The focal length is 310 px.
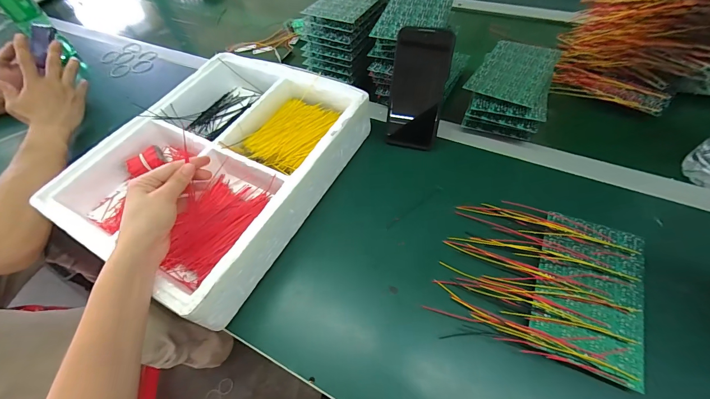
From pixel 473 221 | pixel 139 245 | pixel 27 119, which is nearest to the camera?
pixel 139 245

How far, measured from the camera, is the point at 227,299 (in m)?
0.357

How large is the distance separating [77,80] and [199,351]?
0.711 metres

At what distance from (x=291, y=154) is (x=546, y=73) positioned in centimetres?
41.5

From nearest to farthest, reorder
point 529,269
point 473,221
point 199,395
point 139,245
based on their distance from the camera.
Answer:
point 139,245
point 529,269
point 473,221
point 199,395

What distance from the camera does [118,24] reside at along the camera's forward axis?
1.560m

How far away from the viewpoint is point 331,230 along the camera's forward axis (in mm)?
443

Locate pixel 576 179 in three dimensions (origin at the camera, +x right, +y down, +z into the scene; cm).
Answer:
(31.1, -2.8, 44.0)

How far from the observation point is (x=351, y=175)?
1.603 feet

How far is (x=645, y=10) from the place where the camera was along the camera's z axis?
436mm

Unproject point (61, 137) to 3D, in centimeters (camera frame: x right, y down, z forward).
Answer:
(-51.0, -10.9, 54.6)

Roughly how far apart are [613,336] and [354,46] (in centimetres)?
52.8

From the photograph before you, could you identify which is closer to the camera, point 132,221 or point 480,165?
point 132,221

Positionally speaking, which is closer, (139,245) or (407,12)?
(139,245)

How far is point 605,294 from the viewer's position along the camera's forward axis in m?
0.340

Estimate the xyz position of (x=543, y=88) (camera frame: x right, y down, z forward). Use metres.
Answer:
(0.282, -0.166, 0.470)

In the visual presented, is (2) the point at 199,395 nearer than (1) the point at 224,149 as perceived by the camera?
No

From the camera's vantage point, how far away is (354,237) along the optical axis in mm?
435

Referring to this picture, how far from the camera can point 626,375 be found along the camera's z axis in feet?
0.979

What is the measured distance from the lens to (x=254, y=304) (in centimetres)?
39.7

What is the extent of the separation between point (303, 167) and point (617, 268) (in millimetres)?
389

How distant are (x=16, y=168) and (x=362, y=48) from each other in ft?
1.912

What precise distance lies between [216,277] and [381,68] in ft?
1.320
